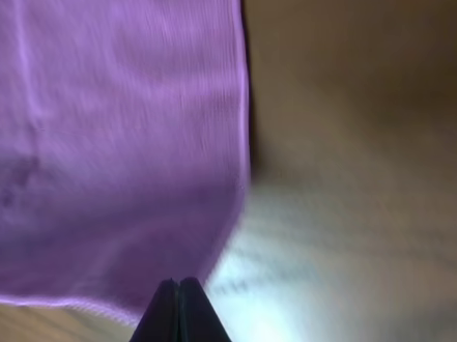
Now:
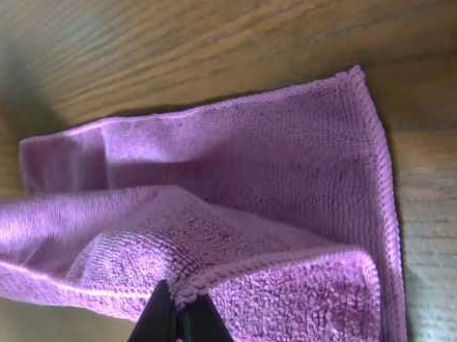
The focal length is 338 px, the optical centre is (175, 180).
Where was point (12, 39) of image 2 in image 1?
out of view
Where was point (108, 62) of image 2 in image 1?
out of view
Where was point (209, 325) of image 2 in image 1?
on the gripper
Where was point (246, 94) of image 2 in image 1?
out of view
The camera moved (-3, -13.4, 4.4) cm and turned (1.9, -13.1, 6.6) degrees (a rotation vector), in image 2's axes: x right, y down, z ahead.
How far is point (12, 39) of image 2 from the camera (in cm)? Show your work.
Same point in image 1: out of view, so can't triangulate
Depth by eye: about 29.8 cm
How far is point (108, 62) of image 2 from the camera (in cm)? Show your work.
Same point in image 1: out of view, so can't triangulate
Depth by eye: about 22.0 cm
